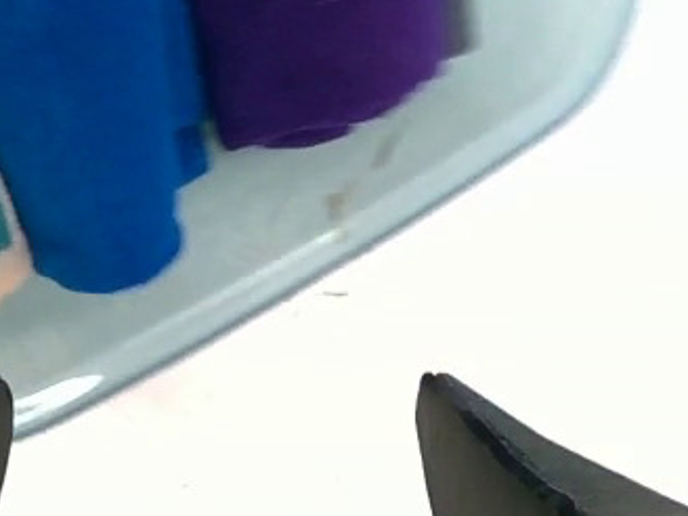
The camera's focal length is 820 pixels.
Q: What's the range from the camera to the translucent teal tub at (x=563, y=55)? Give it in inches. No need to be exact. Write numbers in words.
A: sixteen inches
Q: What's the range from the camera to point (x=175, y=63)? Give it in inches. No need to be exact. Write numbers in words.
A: eleven inches
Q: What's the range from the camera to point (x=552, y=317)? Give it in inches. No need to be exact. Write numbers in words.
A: seventeen inches
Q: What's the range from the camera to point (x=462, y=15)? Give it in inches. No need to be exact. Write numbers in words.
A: thirteen inches
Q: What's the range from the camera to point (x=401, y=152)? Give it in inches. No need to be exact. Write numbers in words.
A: fifteen inches
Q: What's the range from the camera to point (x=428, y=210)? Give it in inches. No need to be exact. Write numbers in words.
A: fifteen inches
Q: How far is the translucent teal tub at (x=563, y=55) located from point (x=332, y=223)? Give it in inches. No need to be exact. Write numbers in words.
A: six inches
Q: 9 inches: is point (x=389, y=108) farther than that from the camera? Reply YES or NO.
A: YES
